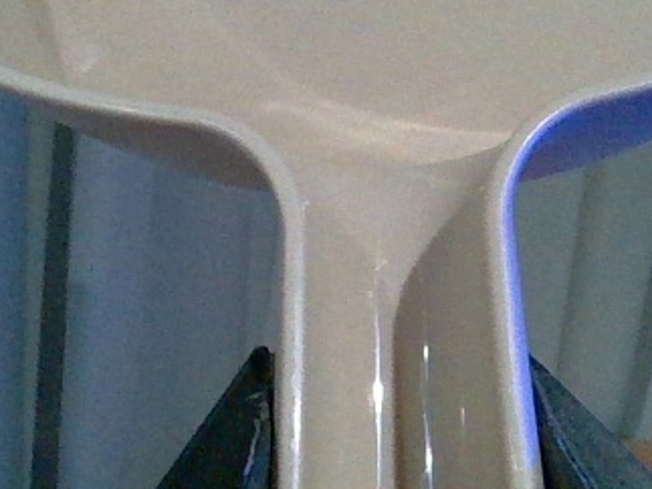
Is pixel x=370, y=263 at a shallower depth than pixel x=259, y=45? Yes.
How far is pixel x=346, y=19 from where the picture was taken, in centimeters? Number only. 18
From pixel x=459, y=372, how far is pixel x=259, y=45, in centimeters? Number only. 11
